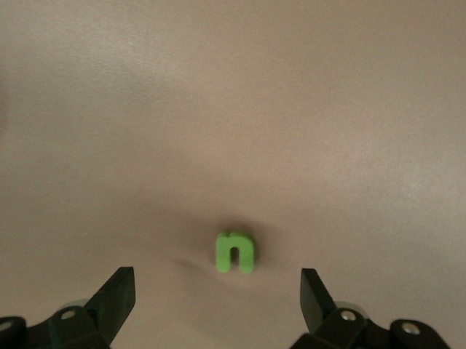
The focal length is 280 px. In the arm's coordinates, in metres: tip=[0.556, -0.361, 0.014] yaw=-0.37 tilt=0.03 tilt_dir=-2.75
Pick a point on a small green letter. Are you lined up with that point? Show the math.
Small green letter: pixel (227, 240)
Going straight down, the gripper lands at: (219, 274)
Error right in the image ~ 0.005 m
Error up in the image ~ 0.022 m
Image right, in the arm's axes = (cos(yaw), sin(yaw)) = (cos(-0.37), sin(-0.37)) = (0.932, -0.362)
Image up, in the arm's axes = (-sin(yaw), cos(yaw)) = (0.362, 0.932)
Move = error right * image right + error up * image up = 0.005 * (0.932, -0.362) + 0.022 * (0.362, 0.932) = (0.013, 0.019) m
Goal = tip + move = (0.556, -0.361) + (0.013, 0.019) = (0.569, -0.342) m
Distance to move = sqrt(0.013**2 + 0.019**2) = 0.023 m
Lined up (within 0.02 m)? 0.023 >= 0.02, so no
